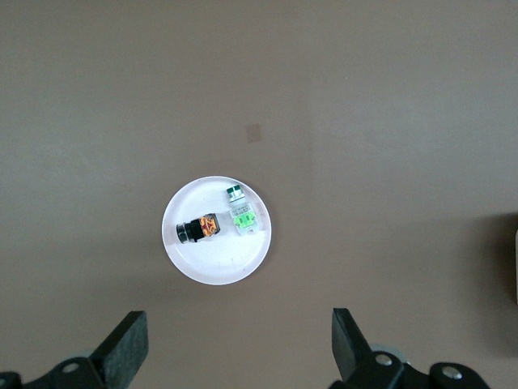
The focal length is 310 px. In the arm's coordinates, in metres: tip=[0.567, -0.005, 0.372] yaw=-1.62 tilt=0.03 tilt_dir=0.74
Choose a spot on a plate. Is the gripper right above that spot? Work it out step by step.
Plate: at (222, 258)
Where the gripper would land: (260, 219)
Gap right in the image ≈ -0.069 m
Gap up in the image ≈ -0.067 m
Image right, in the arm's axes = (cos(yaw), sin(yaw)) = (cos(-1.62), sin(-1.62)) = (-0.049, -0.999)
Image up, in the arm's axes = (-sin(yaw), cos(yaw)) = (0.999, -0.049)
Move = gap right × image right + gap up × image up = -0.069 × (-0.049, -0.999) + (-0.067) × (0.999, -0.049) = (-0.064, 0.072) m
Goal = tip + move = (0.567, -0.005) + (-0.064, 0.072) = (0.503, 0.067) m
Distance to move = √((-0.064)² + 0.072²) = 0.096 m
Lined up (within 0.02 m)? 0.096 ≥ 0.02, so no
